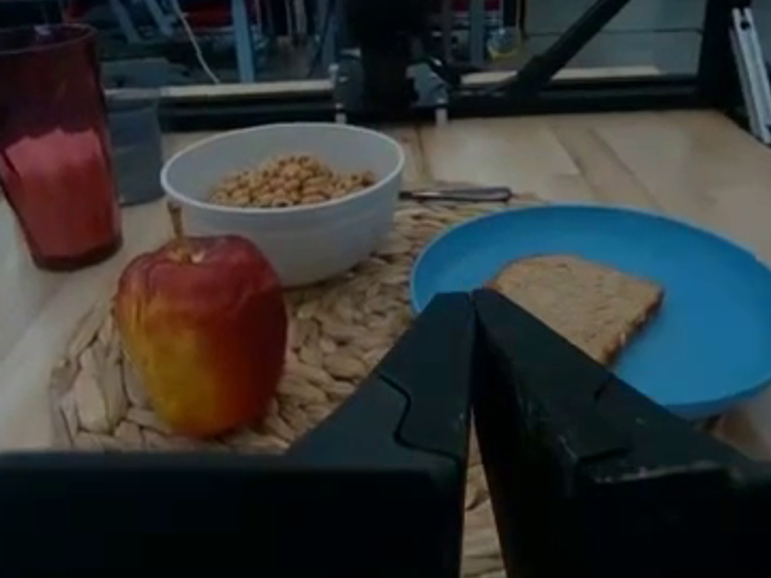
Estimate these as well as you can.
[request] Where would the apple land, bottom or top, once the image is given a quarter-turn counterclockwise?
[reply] bottom
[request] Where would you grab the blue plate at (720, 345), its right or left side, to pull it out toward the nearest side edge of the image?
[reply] right
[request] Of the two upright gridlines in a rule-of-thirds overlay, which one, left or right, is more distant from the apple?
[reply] right
